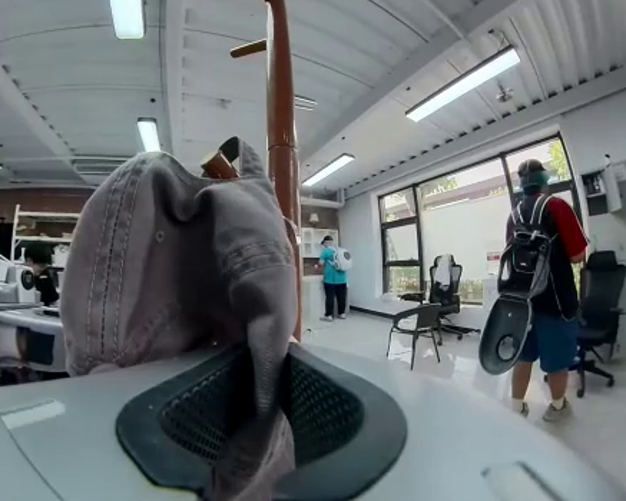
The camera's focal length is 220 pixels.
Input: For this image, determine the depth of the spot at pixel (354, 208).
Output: About 496.1 cm.
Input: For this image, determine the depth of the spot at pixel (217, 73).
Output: About 151.5 cm.
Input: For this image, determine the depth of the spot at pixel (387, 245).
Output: About 465.4 cm.
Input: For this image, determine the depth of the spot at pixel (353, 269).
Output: About 508.9 cm.
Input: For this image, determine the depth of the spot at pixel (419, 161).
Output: About 355.5 cm.
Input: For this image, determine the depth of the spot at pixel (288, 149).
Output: About 20.4 cm.
